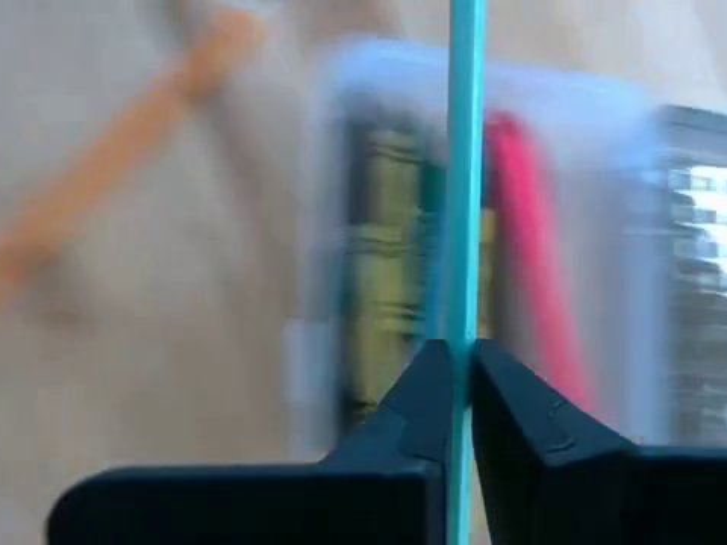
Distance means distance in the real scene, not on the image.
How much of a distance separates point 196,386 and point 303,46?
0.13 metres

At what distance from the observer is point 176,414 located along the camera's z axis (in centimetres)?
17.5

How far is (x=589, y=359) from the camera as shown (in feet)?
0.69

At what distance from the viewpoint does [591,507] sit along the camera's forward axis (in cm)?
4.2

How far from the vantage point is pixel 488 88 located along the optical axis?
0.21 meters

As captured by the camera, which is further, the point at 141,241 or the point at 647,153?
the point at 647,153

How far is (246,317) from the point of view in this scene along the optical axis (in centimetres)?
18.3

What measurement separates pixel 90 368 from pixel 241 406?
1.99 inches

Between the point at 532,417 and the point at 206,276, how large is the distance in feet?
0.46

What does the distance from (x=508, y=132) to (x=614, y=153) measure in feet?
0.19

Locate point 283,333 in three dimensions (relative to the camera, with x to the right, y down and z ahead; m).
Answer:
(-0.029, 0.023, 0.185)

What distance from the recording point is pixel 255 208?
18.6 centimetres

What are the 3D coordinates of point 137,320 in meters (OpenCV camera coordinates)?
(-0.077, 0.016, 0.175)

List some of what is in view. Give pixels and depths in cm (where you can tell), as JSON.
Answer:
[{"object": "red pen", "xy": [524, 241], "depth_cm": 20.4}, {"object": "thin teal pencil", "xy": [464, 167]}]

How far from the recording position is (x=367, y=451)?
6.1 cm

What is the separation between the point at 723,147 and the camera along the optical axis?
0.781 feet

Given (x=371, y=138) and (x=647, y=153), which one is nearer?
(x=371, y=138)

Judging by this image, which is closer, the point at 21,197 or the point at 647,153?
the point at 21,197
